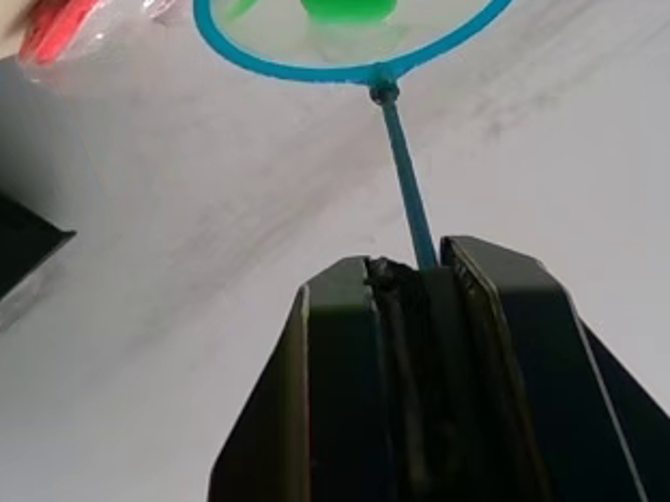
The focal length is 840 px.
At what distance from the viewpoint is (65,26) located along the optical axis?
22.66 inches

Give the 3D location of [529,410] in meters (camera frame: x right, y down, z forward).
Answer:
(0.015, 0.012, 0.064)

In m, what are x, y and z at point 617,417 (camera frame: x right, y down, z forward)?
(0.023, 0.013, 0.067)

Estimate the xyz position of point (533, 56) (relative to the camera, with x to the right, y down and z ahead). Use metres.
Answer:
(0.186, -0.182, 0.799)

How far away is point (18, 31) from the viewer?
0.596 m

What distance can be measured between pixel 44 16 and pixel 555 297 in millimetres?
581

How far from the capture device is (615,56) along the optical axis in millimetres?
770

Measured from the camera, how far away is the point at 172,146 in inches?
38.37

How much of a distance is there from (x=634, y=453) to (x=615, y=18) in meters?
0.774

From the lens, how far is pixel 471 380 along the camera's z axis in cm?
7.2

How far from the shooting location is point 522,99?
0.808 metres

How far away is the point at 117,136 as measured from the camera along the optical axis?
3.242ft

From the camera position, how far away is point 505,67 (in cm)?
80.9

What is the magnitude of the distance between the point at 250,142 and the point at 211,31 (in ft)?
2.497

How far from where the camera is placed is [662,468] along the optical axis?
6.4cm
